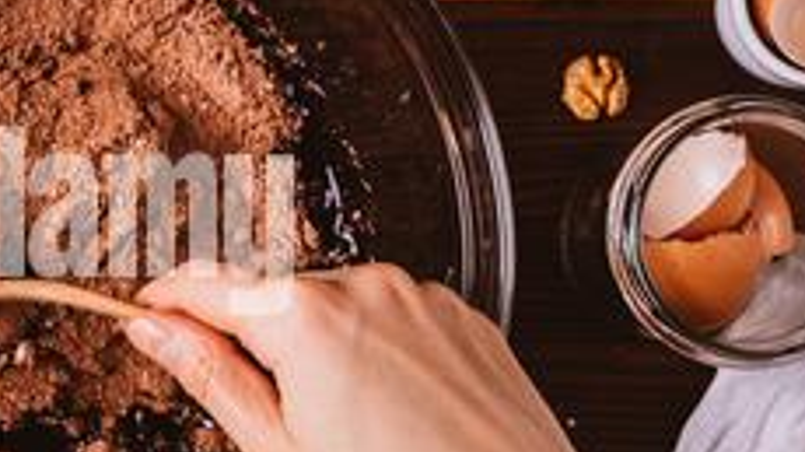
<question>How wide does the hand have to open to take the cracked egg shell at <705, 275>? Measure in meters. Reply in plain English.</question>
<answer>The cracked egg shell at <705, 275> is approximately 0.035 meters in width.</answer>
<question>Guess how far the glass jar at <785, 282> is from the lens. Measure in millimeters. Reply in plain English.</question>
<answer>From the viewpoint of this photo, the glass jar at <785, 282> is 773 millimeters away.</answer>
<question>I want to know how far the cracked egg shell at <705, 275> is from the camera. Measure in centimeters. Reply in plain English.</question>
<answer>From the lens, the cracked egg shell at <705, 275> is about 75.7 centimeters away.</answer>
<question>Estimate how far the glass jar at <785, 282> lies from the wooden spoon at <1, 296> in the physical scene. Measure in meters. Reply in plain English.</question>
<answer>The Euclidean distance from the wooden spoon at <1, 296> to the glass jar at <785, 282> measures 0.249 meters.</answer>
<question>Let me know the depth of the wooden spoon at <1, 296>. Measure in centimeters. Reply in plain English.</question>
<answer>From the lens, the wooden spoon at <1, 296> is about 72.4 centimeters away.</answer>
